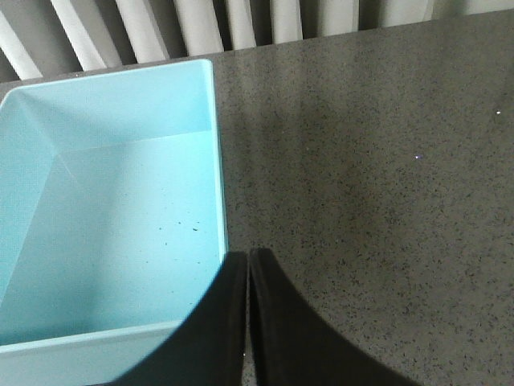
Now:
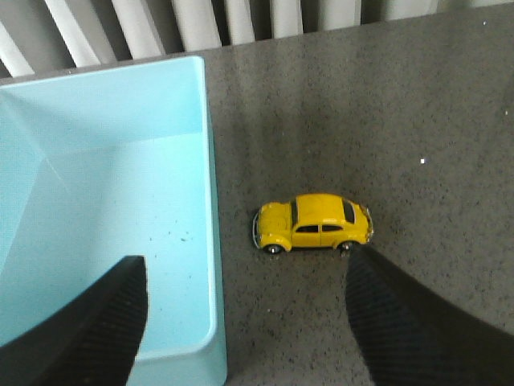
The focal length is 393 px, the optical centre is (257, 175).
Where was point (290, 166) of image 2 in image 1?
[290, 163]
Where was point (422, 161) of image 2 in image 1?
[416, 157]
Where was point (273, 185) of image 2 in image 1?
[274, 180]
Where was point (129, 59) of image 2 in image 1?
[135, 63]
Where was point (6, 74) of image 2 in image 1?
[15, 77]
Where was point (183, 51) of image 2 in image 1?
[186, 55]
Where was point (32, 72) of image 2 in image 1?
[40, 75]
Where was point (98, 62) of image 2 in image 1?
[104, 66]
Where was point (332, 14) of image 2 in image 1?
[331, 22]
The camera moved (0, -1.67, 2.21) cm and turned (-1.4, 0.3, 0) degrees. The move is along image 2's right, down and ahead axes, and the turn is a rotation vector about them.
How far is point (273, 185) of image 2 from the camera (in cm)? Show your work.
Same point in image 1: (274, 180)
Lens distortion: small
Without the rotation = (274, 180) rotated by (1.4, -0.3, 0) degrees = (272, 170)
Shift in y = 170 - 185 = -15 px
Pixels from centre = 170 - 175 = -5 px
Depth = (focal length × move down - pixels from centre × move ahead) / shift = (393 × (-1.67) - (-5) × 2.21) / (-15) = (-656.31 - (-11.05)) / (-15) = -645.26 / (-15) = 43.0 cm
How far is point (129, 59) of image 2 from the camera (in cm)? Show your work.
Same point in image 1: (135, 63)
Lens distortion: small
Without the rotation = (135, 63) rotated by (1.4, -0.3, 0) degrees = (132, 52)
Shift in y = 52 - 59 = -7 px, too small to triangulate
Depth ≈ 68.4 cm
